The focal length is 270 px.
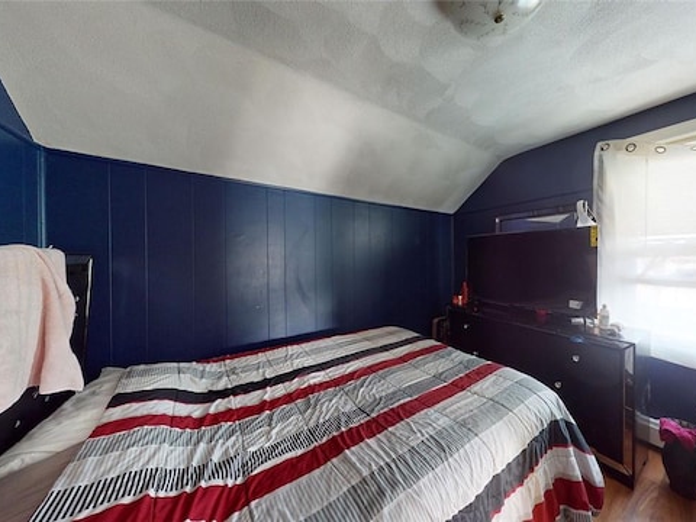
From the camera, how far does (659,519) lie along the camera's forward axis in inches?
44.5

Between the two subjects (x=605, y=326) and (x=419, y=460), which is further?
(x=605, y=326)

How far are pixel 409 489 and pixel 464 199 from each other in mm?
2936

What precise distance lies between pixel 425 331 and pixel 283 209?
6.86ft

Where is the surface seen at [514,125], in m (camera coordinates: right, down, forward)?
(1.34, -1.07, 1.94)

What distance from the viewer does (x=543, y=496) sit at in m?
1.01

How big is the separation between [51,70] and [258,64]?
35.9 inches

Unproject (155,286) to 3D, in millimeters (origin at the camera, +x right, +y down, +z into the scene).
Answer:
(-1205, 166, 2035)

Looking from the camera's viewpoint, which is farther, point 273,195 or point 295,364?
point 273,195

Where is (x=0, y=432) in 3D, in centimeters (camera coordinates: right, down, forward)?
(-111, 57, 111)

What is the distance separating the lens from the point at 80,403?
1377 millimetres

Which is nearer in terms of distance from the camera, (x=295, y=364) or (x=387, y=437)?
(x=387, y=437)

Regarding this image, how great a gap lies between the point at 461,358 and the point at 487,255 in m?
1.17

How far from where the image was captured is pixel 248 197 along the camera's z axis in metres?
2.26

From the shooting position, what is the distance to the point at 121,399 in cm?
135

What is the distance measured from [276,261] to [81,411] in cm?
130

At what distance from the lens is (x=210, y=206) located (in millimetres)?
2158

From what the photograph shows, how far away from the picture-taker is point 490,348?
2.15m

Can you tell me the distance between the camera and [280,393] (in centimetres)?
141

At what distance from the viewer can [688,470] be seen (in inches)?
46.5

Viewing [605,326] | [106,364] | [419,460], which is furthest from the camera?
[106,364]

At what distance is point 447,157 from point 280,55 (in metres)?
1.61

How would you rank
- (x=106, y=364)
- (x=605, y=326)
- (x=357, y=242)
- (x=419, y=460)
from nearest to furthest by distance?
(x=419, y=460)
(x=605, y=326)
(x=106, y=364)
(x=357, y=242)
